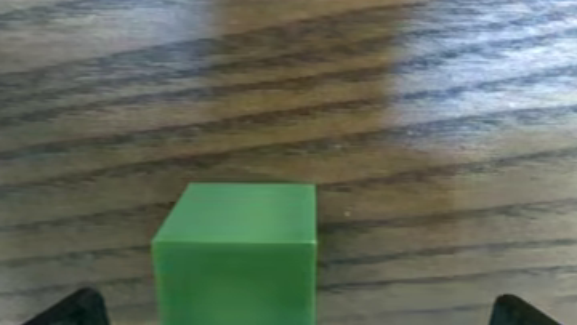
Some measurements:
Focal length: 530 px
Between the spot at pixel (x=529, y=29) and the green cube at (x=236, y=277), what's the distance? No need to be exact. 3 in
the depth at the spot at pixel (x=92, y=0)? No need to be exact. 4 in
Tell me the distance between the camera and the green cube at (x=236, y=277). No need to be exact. 3 in
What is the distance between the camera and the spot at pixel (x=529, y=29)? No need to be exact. 4 in
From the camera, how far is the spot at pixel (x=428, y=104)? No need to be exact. 4 in
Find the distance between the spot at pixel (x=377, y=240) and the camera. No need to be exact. 4 in
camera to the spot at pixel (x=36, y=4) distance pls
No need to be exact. 4 in
